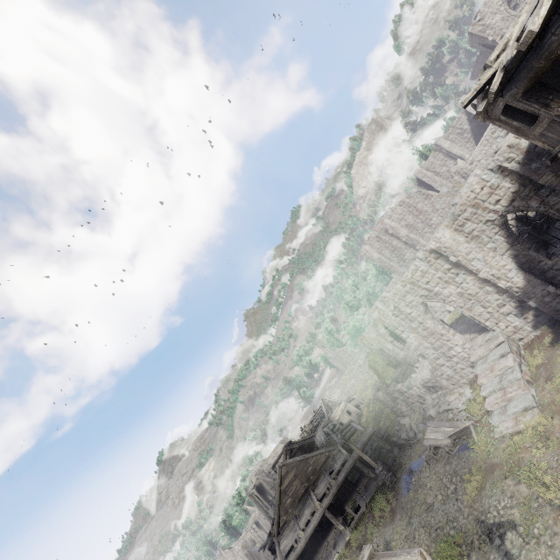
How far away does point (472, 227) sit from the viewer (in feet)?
49.0

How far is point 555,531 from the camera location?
8.85m

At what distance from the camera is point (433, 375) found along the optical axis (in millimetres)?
19812

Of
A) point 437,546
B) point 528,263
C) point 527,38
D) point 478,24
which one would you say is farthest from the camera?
point 478,24

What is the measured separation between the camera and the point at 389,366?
110ft

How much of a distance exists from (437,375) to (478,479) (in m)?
7.79

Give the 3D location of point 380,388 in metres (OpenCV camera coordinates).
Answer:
(8.57, 9.24, 23.94)

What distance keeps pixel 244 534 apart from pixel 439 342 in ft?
299

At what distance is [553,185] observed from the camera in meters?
12.2

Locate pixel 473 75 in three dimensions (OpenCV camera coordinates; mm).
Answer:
(29288, -30875, 42312)

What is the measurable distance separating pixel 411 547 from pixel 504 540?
19.2 ft

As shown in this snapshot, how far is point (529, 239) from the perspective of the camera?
17.9m

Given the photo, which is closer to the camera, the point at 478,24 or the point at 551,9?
the point at 551,9

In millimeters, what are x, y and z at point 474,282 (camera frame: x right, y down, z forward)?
(11147, 125, 16031)

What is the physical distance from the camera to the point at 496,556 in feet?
32.8

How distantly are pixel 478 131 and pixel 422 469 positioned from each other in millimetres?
38683

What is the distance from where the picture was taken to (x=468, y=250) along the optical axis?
15180 millimetres

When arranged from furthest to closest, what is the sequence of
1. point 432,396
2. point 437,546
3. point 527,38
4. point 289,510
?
point 289,510
point 432,396
point 437,546
point 527,38

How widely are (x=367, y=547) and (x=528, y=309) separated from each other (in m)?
16.1

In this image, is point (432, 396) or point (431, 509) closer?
point (431, 509)

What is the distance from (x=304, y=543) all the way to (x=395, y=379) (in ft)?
47.2

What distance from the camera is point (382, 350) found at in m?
27.5

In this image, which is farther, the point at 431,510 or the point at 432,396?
the point at 432,396
